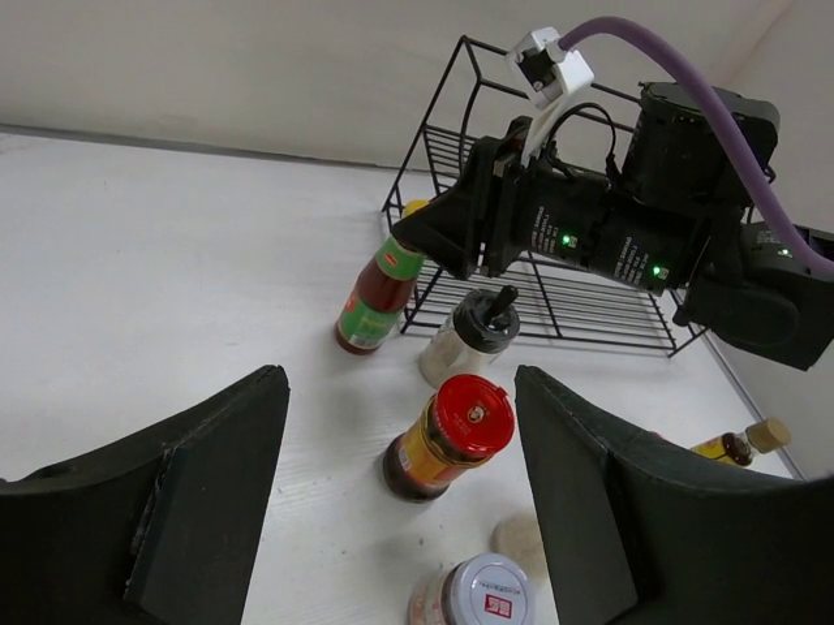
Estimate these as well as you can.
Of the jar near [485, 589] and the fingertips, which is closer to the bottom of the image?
The jar near [485, 589] is closer to the bottom edge than the fingertips.
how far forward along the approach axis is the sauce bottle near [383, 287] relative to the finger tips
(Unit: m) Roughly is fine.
About 0.23 meters, forward only.
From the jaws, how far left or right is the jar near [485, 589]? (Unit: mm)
Approximately 50 millimeters right.
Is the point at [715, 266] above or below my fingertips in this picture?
In the picture, the point at [715, 266] is above the fingertips.
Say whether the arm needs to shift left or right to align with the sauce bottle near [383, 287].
left
